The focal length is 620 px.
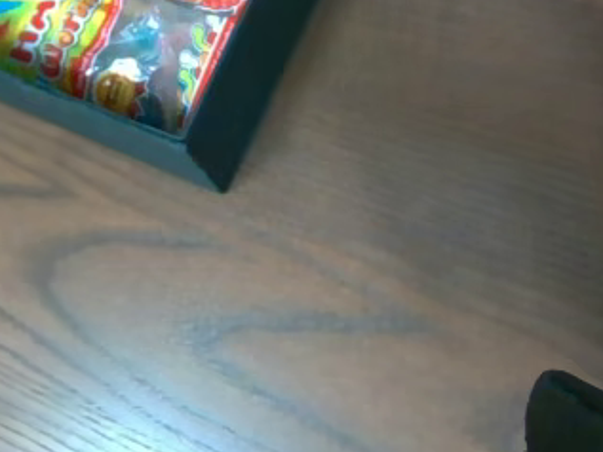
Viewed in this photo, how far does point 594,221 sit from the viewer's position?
1.004 ft

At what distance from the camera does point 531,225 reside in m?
0.308

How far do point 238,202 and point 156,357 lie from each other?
0.089 metres

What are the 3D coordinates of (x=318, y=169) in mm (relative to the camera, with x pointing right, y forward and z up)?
(8, 320, 29)

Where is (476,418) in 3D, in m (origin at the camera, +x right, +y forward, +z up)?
(0.077, 0.292, -0.086)

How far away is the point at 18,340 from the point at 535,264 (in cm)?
26.1

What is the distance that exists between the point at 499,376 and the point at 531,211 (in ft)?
0.258

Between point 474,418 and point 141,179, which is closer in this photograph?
point 474,418

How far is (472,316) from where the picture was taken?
30.1cm

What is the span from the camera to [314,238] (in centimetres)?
31.3

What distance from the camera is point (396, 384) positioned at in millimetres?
298

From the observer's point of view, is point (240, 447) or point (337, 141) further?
point (337, 141)

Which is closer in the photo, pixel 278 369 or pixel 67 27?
pixel 278 369

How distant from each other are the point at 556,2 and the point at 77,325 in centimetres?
29.8

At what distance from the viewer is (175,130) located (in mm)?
311

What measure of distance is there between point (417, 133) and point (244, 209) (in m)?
0.096

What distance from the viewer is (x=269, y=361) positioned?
0.994 feet

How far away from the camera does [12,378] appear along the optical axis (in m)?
0.310

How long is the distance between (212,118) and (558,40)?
0.607 ft

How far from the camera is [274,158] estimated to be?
0.323 metres

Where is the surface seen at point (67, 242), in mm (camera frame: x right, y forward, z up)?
(-127, 322, -9)
